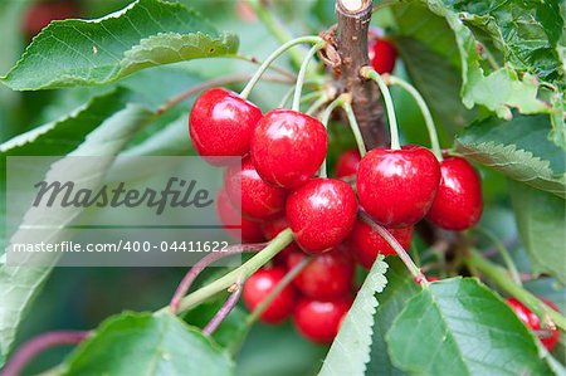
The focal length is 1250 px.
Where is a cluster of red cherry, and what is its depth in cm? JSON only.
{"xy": [321, 200], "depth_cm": 36.0}
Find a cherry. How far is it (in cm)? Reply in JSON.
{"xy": [398, 184], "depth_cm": 35.4}
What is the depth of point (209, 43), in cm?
37.6
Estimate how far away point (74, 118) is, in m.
0.421
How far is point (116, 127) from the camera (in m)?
0.426
